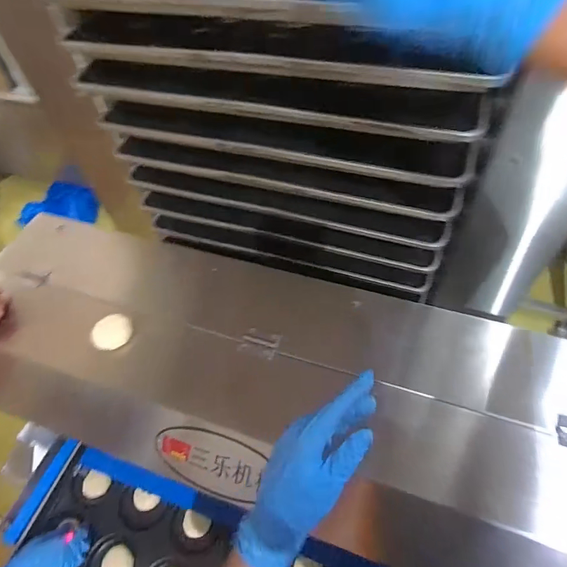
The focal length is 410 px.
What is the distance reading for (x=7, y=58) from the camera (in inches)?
84.63

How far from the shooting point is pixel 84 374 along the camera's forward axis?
0.854 meters

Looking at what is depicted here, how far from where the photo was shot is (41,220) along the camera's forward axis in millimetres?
831

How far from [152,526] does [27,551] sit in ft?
0.681

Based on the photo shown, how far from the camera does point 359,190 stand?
77.9cm

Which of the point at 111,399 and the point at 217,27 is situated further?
the point at 111,399

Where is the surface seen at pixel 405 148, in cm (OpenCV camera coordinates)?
(22.0, -24.2, 72.2)

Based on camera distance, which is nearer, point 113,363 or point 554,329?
point 554,329

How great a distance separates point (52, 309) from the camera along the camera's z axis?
0.741 m

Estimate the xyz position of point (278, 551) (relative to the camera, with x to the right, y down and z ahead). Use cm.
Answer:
(-0.4, 23.8, 36.1)

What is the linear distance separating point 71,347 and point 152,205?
1.066 feet

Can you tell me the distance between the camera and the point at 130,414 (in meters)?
0.914

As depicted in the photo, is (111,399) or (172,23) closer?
(172,23)

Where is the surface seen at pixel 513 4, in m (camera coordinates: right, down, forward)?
(0.114, -0.138, 0.198)

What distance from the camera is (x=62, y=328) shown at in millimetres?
774

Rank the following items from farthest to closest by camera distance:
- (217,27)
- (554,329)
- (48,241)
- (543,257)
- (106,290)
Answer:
(543,257), (106,290), (48,241), (554,329), (217,27)

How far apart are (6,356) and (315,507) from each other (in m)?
0.649

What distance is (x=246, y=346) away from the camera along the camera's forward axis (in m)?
0.615

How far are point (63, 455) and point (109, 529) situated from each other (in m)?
0.179

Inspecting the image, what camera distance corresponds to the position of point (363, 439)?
0.367 m

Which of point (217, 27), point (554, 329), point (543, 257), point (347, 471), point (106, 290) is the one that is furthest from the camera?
point (543, 257)

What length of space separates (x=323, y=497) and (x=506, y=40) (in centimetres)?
36.3

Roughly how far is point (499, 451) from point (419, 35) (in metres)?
0.702
